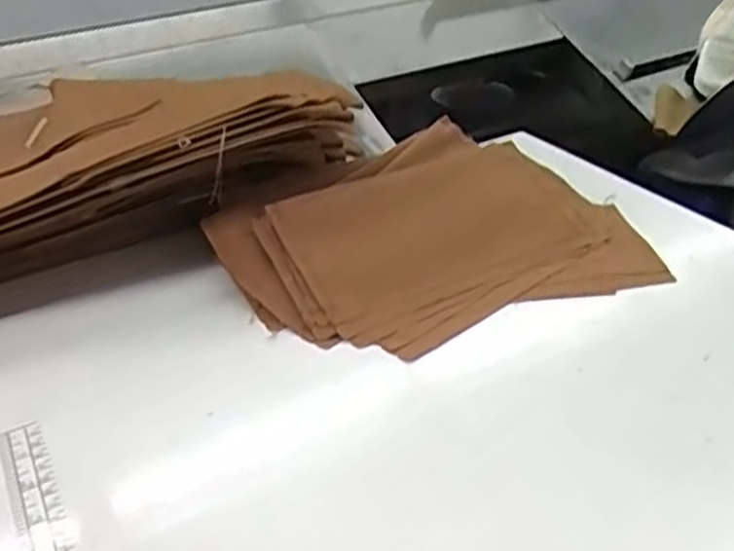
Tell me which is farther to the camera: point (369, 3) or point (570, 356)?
point (369, 3)

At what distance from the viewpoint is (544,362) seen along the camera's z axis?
49.9 cm

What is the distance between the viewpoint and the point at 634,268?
54.0cm

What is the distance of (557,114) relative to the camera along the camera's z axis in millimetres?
2190

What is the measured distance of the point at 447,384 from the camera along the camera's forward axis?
19.38 inches

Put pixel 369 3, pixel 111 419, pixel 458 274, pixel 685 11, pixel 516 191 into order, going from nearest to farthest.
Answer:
pixel 111 419, pixel 458 274, pixel 516 191, pixel 369 3, pixel 685 11

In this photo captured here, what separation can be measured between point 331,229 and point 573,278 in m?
0.17

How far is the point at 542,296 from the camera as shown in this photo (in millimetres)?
517

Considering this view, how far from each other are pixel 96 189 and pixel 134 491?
196mm

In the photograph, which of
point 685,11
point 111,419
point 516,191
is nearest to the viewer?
point 111,419

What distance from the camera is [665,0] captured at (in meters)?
1.34

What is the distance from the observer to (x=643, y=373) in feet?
1.62

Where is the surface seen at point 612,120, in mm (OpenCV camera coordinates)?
(682, -431, 2127)

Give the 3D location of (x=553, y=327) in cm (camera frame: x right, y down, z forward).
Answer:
(12.3, 3.4, 50.7)

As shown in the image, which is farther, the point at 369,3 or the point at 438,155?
the point at 369,3

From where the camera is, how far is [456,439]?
0.50m

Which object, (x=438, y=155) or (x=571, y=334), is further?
(x=438, y=155)

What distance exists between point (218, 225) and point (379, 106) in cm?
47.4

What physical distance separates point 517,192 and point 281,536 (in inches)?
11.71

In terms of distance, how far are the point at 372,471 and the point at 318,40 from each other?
673mm

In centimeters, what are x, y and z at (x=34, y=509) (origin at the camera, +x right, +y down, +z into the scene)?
(-16.6, 11.7, 38.4)

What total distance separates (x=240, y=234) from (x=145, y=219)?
0.09 metres

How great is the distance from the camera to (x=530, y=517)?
50.4cm
